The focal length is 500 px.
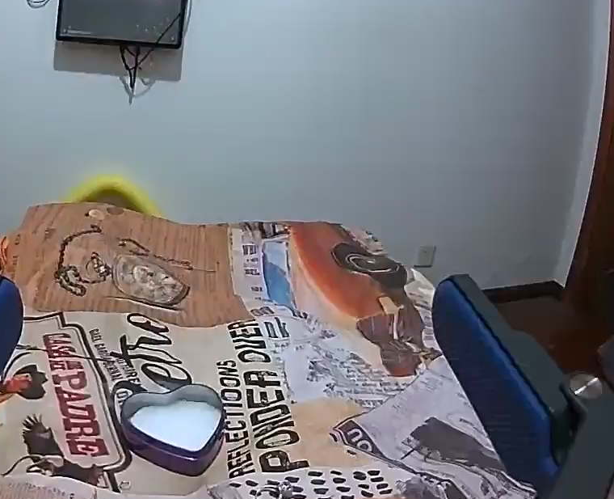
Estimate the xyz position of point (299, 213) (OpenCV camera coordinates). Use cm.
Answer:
(-2.7, -13.0, 177.8)

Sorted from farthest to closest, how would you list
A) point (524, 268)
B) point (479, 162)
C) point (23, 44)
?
point (524, 268) → point (479, 162) → point (23, 44)

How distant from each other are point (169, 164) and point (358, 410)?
124.8 cm

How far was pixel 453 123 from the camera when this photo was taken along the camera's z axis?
1.841 metres

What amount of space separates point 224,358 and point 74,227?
405mm

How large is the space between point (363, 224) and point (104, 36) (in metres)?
1.134

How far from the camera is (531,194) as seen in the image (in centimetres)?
210.4

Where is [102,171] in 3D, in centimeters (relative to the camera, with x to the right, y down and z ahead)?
(-66.8, -24.0, 151.4)

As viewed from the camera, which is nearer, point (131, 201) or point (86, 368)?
point (86, 368)

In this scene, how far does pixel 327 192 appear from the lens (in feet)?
5.844

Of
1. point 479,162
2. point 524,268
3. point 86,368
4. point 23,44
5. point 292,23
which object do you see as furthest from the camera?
point 524,268

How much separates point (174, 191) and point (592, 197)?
73.11 inches

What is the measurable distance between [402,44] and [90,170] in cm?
118.1

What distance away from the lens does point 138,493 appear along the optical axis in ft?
1.267

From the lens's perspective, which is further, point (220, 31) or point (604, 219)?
point (604, 219)

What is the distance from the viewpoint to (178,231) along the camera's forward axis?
0.979m

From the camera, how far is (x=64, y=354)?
53.4 centimetres

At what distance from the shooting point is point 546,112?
6.484ft

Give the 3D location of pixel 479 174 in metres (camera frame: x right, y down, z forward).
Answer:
(0.722, -0.281, 1.966)

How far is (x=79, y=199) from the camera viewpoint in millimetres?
1516

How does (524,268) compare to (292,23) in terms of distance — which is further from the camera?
(524,268)

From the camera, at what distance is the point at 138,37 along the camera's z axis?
1322 mm

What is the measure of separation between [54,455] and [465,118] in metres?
1.832
